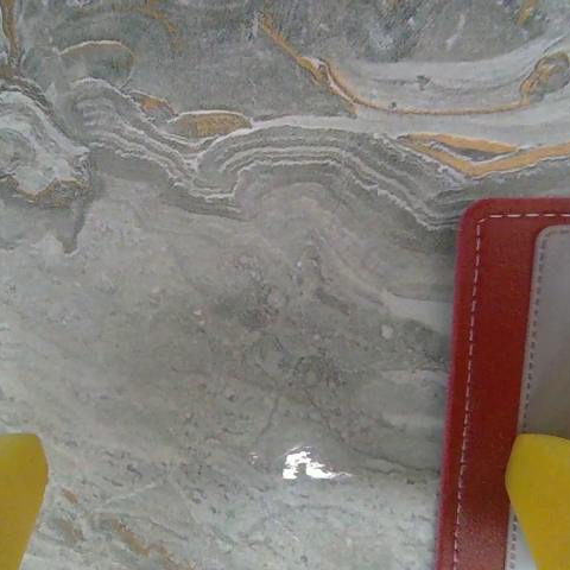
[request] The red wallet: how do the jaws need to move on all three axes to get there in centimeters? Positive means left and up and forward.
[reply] -4.4, 4.2, 1.4
